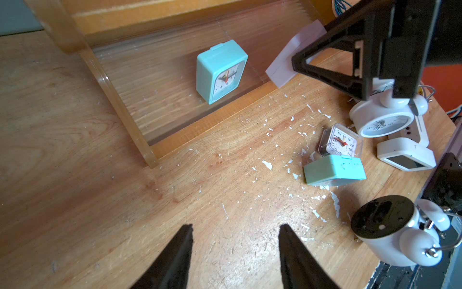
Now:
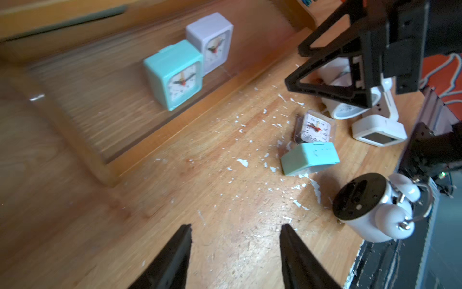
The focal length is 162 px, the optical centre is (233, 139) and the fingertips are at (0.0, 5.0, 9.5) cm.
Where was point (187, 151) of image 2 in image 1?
[217, 146]
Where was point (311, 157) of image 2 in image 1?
[338, 169]
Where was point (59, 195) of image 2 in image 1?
[103, 168]
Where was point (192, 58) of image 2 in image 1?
[239, 58]
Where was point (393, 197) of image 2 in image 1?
[420, 222]
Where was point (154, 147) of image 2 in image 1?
[191, 137]
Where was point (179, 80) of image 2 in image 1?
[222, 77]
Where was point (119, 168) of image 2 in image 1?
[160, 152]
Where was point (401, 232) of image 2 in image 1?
[428, 259]
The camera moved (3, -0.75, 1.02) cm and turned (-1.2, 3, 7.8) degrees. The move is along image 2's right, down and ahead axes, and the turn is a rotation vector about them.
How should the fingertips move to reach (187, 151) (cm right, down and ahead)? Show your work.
In image 1: (217, 146)
Lens distortion: small
Without the rotation = (217, 146) rotated by (1.2, -3, -7.8) degrees = (209, 145)
Disparity in x = 209 − 187 = 22 px
Pixels from centre = 209 − 233 = -24 px
Depth = (focal length × move right − pixels from centre × move ahead) / disparity = (162 × 3 − (-24) × 1.02) / 22 = (486 − (-24.48)) / 22 = 510.48 / 22 = 23.2 cm
Right of the camera = (x − centre x) × depth / focal length = (187 − 233) × 23.2 / 162 = -6.6 cm
Down from the camera = (y − centre y) × depth / focal length = (151 − 139) × 23.2 / 162 = 1.7 cm
Offset = (right, down, depth) − fingertips = (-6.6, 1.7, 23.2) − (0.0, 5.0, 9.5) = (-6.6, -3.3, 13.7) cm
Would closing now pinch that exact spot? no
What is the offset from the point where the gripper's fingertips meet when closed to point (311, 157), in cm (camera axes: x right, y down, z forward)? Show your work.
In image 1: (338, 169)
Lens distortion: small
Without the rotation = (338, 169) rotated by (1.2, -3, -7.8) degrees = (329, 151)
Disparity in x = 329 − 311 = 18 px
Pixels from centre = 329 − 233 = 96 px
Depth = (focal length × move right − pixels from centre × move ahead) / disparity = (162 × 3 − 96 × 1.02) / 18 = (486 − 97.92) / 18 = 388.08 / 18 = 21.6 cm
Right of the camera ≈ 10.4 cm
Down from the camera ≈ 2.2 cm
Offset = (right, down, depth) − fingertips = (10.4, 2.2, 21.6) − (0.0, 5.0, 9.5) = (10.4, -2.8, 12.1) cm
Would closing now pinch that exact spot? no
